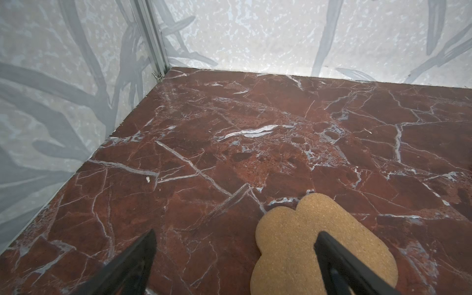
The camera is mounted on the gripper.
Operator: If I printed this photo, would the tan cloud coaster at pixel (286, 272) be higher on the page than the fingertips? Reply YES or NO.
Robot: NO.
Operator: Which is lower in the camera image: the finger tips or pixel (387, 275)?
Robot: In the camera image, pixel (387, 275) appears lower than the finger tips.
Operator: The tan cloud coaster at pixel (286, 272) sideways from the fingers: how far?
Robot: Something like 4.4 cm right.
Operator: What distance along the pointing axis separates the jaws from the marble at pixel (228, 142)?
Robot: 16.1 cm or so.
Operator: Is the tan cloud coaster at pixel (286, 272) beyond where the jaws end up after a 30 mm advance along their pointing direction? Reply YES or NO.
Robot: NO
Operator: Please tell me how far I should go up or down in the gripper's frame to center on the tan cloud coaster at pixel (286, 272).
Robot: It's 6.5 cm down in the gripper's frame.
